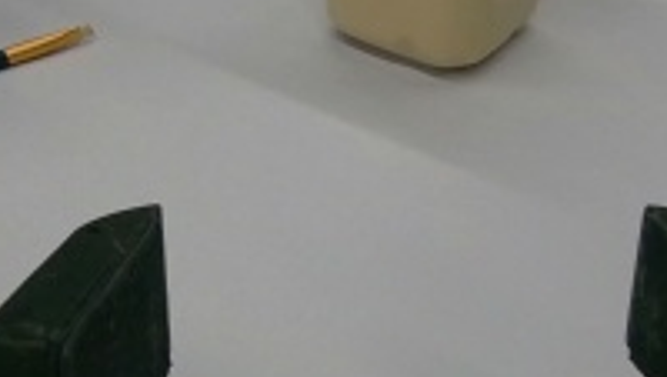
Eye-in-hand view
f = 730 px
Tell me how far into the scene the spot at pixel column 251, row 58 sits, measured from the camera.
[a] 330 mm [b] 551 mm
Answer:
[a] 330 mm
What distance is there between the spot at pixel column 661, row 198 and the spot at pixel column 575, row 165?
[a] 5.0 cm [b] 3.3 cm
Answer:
[b] 3.3 cm
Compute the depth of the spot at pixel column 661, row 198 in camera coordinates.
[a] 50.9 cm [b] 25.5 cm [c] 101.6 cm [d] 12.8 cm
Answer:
[b] 25.5 cm
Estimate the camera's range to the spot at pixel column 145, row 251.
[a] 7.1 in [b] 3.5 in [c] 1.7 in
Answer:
[b] 3.5 in
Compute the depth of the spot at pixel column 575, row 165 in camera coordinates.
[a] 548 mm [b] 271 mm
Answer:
[b] 271 mm
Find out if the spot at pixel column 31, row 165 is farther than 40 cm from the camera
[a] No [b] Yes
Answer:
[a] No
